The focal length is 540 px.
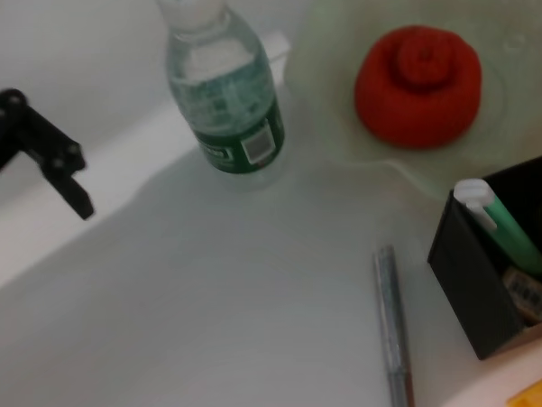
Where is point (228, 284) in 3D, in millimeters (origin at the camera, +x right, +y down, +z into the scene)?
(-29, 55, 366)

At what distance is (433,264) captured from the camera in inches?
13.45

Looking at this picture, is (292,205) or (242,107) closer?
(242,107)

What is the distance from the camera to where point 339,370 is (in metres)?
0.332

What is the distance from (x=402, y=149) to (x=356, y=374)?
0.159m

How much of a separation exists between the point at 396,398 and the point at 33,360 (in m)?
0.235

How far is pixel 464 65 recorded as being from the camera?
1.177 feet

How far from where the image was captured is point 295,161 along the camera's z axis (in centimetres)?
40.1

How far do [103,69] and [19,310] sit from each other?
209mm

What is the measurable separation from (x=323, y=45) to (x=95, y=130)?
192 mm

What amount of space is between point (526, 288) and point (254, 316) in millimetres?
162

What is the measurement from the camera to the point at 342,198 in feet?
1.252

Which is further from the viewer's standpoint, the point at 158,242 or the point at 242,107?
the point at 158,242

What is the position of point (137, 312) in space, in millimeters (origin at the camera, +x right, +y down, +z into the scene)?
(-90, 73, 367)

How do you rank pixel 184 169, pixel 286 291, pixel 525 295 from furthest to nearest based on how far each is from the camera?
pixel 184 169 > pixel 286 291 > pixel 525 295

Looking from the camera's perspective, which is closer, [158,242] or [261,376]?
[261,376]

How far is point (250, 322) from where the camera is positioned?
353 mm

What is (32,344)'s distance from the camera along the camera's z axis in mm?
370

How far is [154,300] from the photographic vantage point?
369 mm

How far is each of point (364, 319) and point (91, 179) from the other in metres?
0.230

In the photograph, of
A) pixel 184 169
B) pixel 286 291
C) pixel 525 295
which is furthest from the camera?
pixel 184 169

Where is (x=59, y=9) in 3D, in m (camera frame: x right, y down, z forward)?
(-0.195, -0.179, 0.510)

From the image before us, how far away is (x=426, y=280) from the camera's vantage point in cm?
34.8
